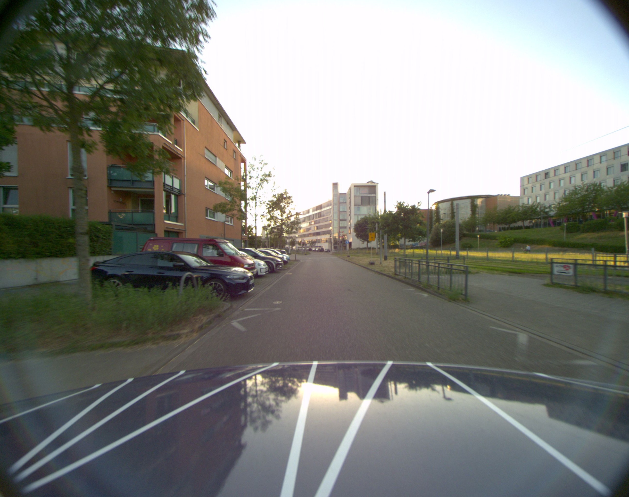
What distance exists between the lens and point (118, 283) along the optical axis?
6.25 metres

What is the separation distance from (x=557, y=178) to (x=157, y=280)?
109 meters

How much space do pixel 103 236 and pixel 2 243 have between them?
12.1ft

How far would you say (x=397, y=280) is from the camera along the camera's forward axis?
10938 millimetres

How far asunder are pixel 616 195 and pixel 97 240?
84713 mm

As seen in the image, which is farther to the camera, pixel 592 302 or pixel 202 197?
pixel 202 197

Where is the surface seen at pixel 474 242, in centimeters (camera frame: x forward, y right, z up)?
(7215, 5192, 286)

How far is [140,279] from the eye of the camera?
6.24 meters

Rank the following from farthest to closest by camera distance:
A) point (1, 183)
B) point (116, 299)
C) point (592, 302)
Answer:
point (1, 183), point (592, 302), point (116, 299)

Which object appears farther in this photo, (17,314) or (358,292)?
(358,292)

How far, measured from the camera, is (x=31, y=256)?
7806 millimetres

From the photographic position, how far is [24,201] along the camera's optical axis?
42.6 ft

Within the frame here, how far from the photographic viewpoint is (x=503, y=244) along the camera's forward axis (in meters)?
57.8

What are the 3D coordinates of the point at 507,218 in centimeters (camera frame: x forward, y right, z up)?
(7709, 6679, 1147)

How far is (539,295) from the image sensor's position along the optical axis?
6984 millimetres

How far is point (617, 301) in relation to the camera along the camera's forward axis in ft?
19.2

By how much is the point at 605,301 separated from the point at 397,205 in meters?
12.0

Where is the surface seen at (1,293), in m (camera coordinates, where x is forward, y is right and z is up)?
(7.16, -10.18, -1.37)

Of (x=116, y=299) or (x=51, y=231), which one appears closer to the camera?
(x=116, y=299)

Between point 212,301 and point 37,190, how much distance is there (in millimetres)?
16842

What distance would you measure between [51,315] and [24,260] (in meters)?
6.17

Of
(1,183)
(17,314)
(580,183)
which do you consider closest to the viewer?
(17,314)

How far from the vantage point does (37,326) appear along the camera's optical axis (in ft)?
13.0
